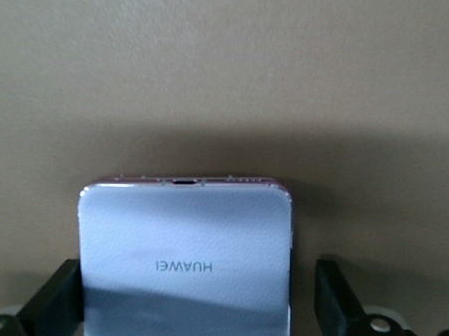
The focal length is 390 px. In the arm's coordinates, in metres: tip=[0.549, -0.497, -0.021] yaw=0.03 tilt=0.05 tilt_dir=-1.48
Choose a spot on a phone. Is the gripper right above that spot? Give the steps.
Phone: at (184, 268)
Where the gripper would land: (201, 268)
Offset right in the picture ~ -0.004 m
Offset up in the picture ~ 0.016 m
Picture right, in the arm's axes = (cos(yaw), sin(yaw)) = (cos(0.03), sin(0.03)) = (1.000, 0.030)
Picture up, in the arm's axes = (-sin(yaw), cos(yaw)) = (-0.030, 1.000)
Move = offset right * picture right + offset up * picture up = -0.004 * (1.000, 0.030) + 0.016 * (-0.030, 1.000) = (-0.004, 0.016) m
Target = tip + move = (0.549, -0.497) + (-0.004, 0.016) = (0.545, -0.481) m
Distance to move = sqrt((-0.004)**2 + 0.016**2) = 0.016 m
Lined up (within 0.02 m)? 0.016 < 0.02, so yes
